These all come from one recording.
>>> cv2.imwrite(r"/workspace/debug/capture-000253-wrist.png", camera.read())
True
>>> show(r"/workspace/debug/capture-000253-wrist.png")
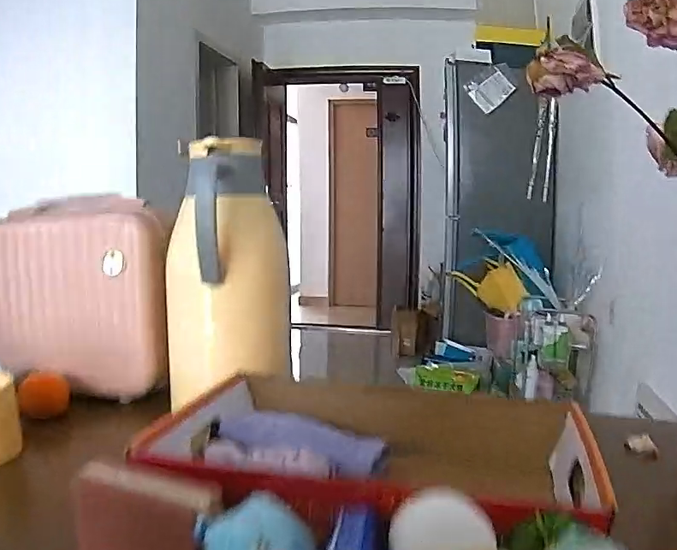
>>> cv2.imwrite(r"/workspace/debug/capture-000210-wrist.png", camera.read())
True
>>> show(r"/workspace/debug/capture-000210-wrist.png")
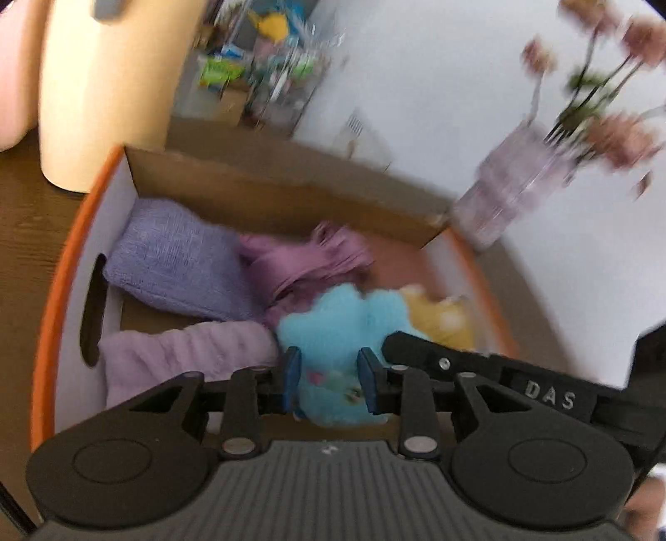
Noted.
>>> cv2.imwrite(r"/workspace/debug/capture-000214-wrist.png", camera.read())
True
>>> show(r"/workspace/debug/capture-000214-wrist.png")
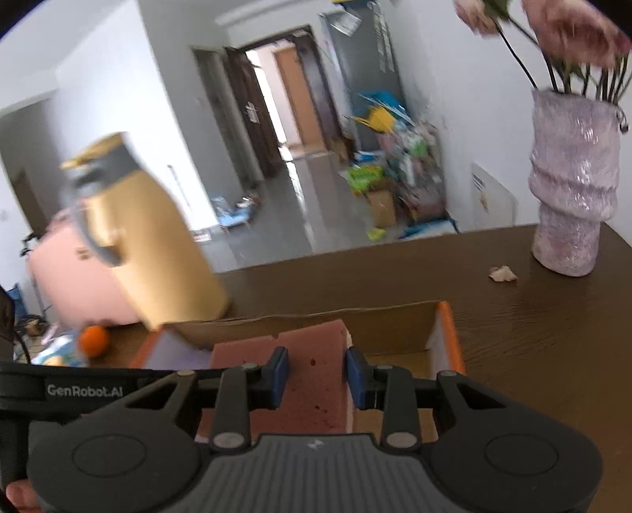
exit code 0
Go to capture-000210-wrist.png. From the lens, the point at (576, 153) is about 0.36m away.
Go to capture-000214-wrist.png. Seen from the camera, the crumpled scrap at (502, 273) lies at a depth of 0.33m.
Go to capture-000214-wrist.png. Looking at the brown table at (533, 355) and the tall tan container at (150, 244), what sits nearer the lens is the brown table.
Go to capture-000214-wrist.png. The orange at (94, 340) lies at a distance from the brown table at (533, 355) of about 0.66m.
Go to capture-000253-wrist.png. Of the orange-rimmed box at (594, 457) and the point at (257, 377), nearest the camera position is the orange-rimmed box at (594, 457).
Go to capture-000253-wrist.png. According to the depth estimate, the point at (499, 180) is 3.15m from the camera.
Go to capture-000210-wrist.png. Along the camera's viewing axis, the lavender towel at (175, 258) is 0.17m out.
